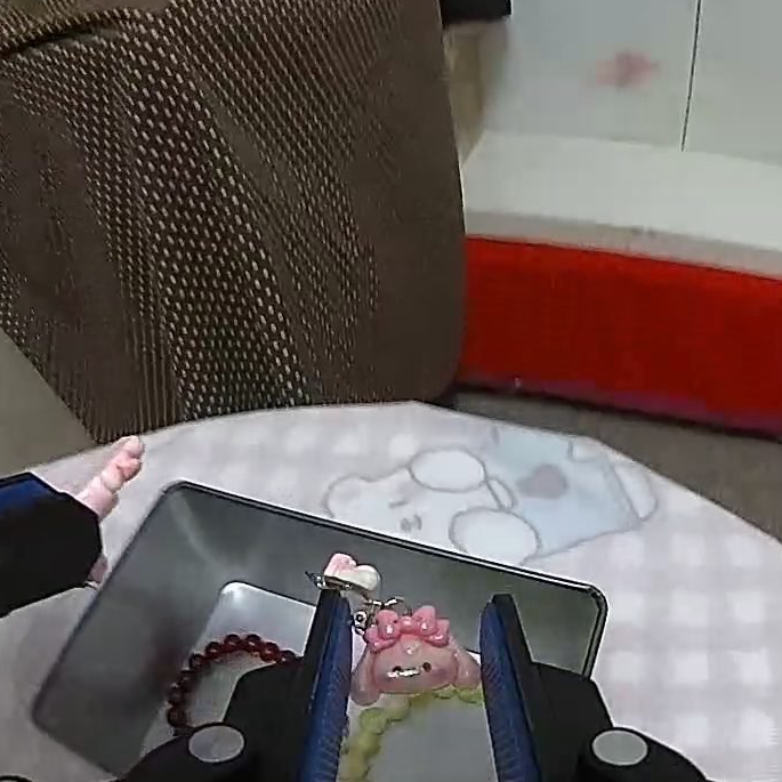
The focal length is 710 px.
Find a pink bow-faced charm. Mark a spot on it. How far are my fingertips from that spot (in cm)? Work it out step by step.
Where the fingertips would meet: at (418, 633), depth: about 12.9 cm
Pink bow-faced charm: at (410, 655), depth: about 12.9 cm
Ahead = object depth - fingertip depth = 12.9 - 12.9 = 0.0 cm
Right of the fingertips: about -0.1 cm
Down from the fingertips: about 0.4 cm
Distance = sqrt(ahead^2 + right^2 + down^2) = sqrt(0.0^2 + (-0.1)^2 + 0.4^2) = 0.4 cm
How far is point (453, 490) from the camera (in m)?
0.292
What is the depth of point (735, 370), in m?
1.020
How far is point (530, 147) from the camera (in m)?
1.141
